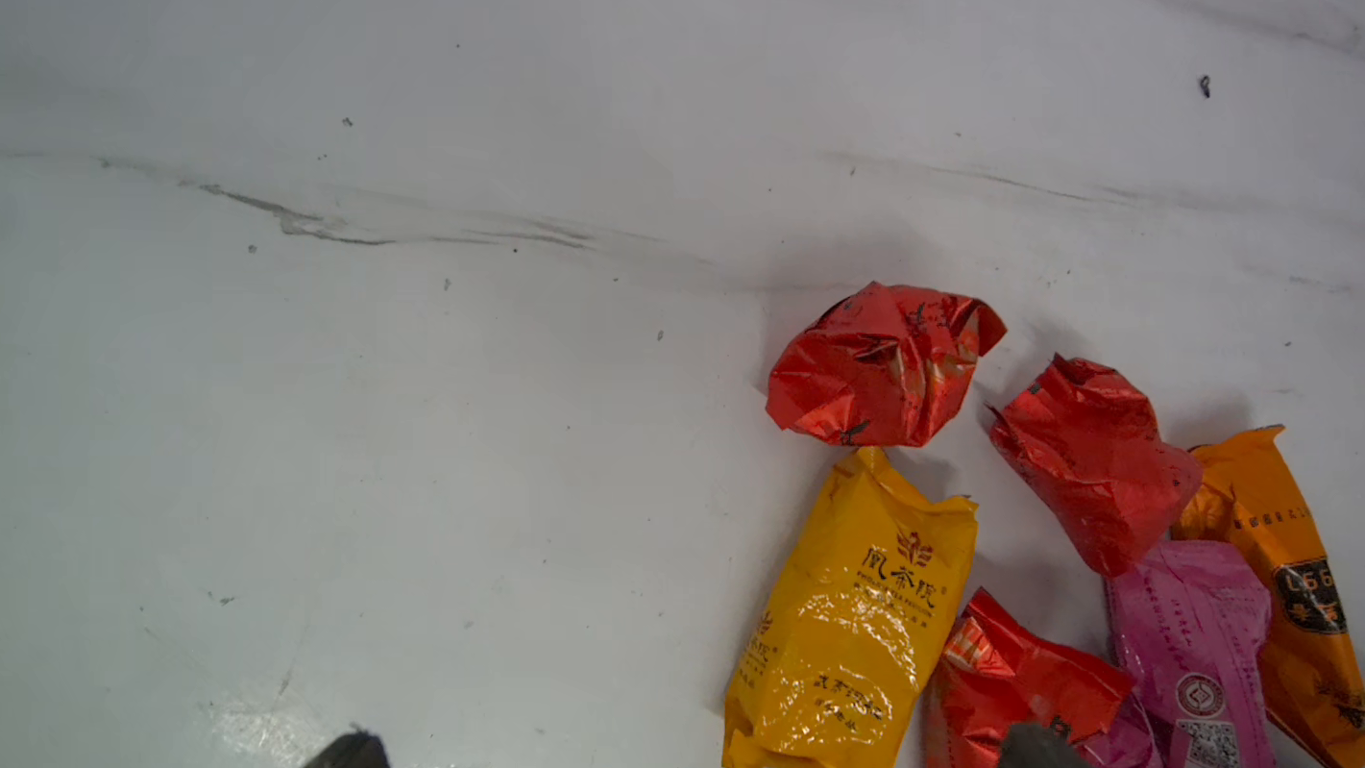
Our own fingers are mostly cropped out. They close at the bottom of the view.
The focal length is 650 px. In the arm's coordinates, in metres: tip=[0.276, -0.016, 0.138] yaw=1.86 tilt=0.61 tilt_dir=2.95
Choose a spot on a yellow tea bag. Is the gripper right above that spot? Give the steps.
Yellow tea bag: pixel (838, 660)
Spot straight below the gripper: (543, 570)
Error right in the image ≈ 0.090 m
Error up in the image ≈ -0.027 m
Image right, in the arm's axes = (cos(yaw), sin(yaw)) = (cos(1.86), sin(1.86)) = (-0.285, 0.958)
Image up, in the arm's axes = (-sin(yaw), cos(yaw)) = (-0.958, -0.285)
Move = error right × image right + error up × image up = 0.090 × (-0.285, 0.958) + (-0.027) × (-0.958, -0.285) = (0.000, 0.094) m
Goal = tip + move = (0.276, -0.016) + (0.000, 0.094) = (0.276, 0.078) m
Distance to move = √(0.000² + 0.094²) = 0.094 m
Lined up (within 0.02 m)? 0.094 ≥ 0.02, so no
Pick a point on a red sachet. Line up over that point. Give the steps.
Red sachet: pixel (869, 380)
Spot straight below the gripper: (543, 570)
Error right in the image ≈ 0.099 m
Error up in the image ≈ 0.058 m
Image right, in the arm's axes = (cos(yaw), sin(yaw)) = (cos(1.86), sin(1.86)) = (-0.285, 0.958)
Image up, in the arm's axes = (-sin(yaw), cos(yaw)) = (-0.958, -0.285)
Move = error right × image right + error up × image up = 0.099 × (-0.285, 0.958) + 0.058 × (-0.958, -0.285) = (-0.084, 0.078) m
Goal = tip + move = (0.276, -0.016) + (-0.084, 0.078) = (0.192, 0.062) m
Distance to move = √((-0.084)² + 0.078²) = 0.115 m
Already lined up (within 0.02 m)? 0.115 ≥ 0.02, so no
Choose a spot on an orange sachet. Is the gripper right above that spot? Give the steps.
Orange sachet: pixel (1248, 508)
Spot straight below the gripper: (543, 570)
Error right in the image ≈ 0.283 m
Error up in the image ≈ 0.012 m
Image right, in the arm's axes = (cos(yaw), sin(yaw)) = (cos(1.86), sin(1.86)) = (-0.285, 0.958)
Image up, in the arm's axes = (-sin(yaw), cos(yaw)) = (-0.958, -0.285)
Move = error right × image right + error up × image up = 0.283 × (-0.285, 0.958) + 0.012 × (-0.958, -0.285) = (-0.092, 0.268) m
Goal = tip + move = (0.276, -0.016) + (-0.092, 0.268) = (0.184, 0.252) m
Distance to move = √((-0.092)² + 0.268²) = 0.283 m
Lined up (within 0.02 m)? 0.283 ≥ 0.02, so no
